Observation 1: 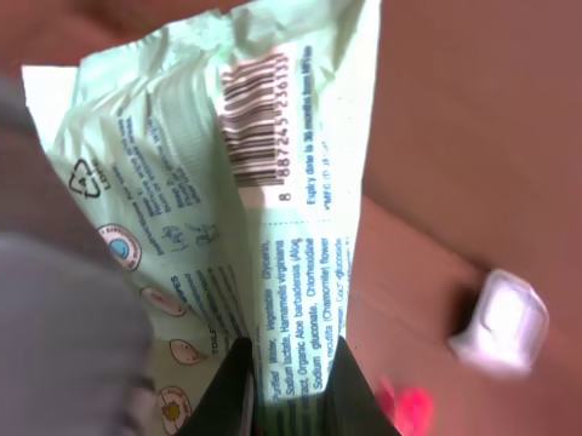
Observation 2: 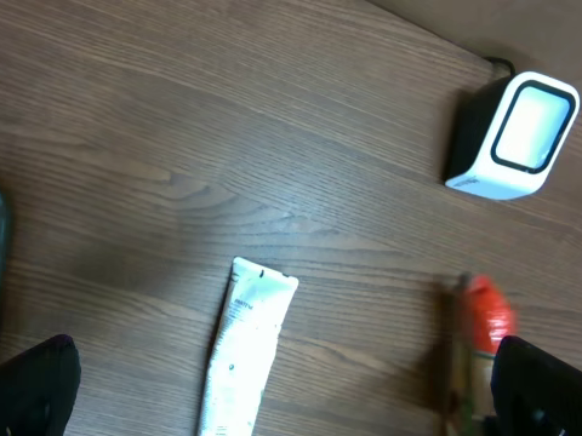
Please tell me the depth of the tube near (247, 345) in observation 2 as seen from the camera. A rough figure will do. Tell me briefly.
Approximately 37 cm.
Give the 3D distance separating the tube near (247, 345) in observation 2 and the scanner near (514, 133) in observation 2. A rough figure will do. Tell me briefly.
approx 34 cm
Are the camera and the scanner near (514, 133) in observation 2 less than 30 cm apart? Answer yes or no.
no
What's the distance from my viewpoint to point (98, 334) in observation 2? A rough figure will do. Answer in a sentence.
That's 37 cm.
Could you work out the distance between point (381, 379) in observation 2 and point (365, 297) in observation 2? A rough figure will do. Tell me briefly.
Estimated: 10 cm.
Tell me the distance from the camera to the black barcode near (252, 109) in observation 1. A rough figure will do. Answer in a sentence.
It's 7 cm away.
